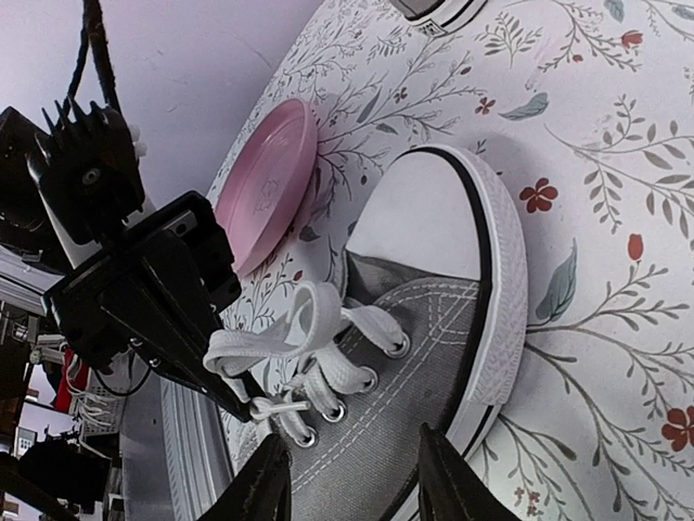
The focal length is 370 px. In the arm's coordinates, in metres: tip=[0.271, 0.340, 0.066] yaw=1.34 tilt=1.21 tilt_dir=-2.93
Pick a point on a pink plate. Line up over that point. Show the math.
Pink plate: at (261, 195)
Where the gripper would land: (414, 447)
Error right in the picture ≈ -0.188 m
Error up in the picture ≈ 0.249 m
Picture right, in the arm's axes = (cos(yaw), sin(yaw)) = (cos(1.34), sin(1.34)) = (0.229, 0.973)
Picture up, in the arm's axes = (-sin(yaw), cos(yaw)) = (-0.973, 0.229)
Move = error right × picture right + error up × picture up = -0.188 × (0.229, 0.973) + 0.249 × (-0.973, 0.229) = (-0.285, -0.126) m
Goal = tip + move = (0.271, 0.340) + (-0.285, -0.126) = (-0.014, 0.214) m
Length of the move = √((-0.285)² + (-0.126)²) = 0.312 m
Lined up before the move (within 0.02 m)? 0.312 ≥ 0.02, so no
